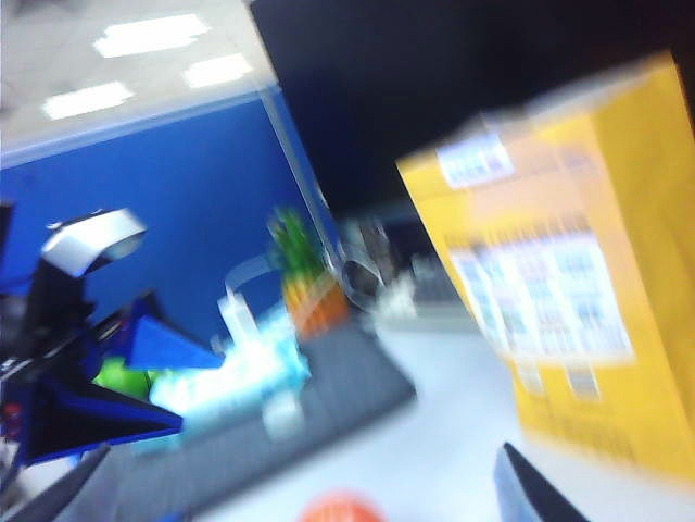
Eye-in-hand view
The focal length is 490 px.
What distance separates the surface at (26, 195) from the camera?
Approximately 72.2 centimeters.
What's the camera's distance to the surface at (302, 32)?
The camera is 67.8 centimeters from the surface at (302, 32).
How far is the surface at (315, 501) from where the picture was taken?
Maybe 7.9 centimeters.
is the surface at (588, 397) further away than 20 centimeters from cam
Yes
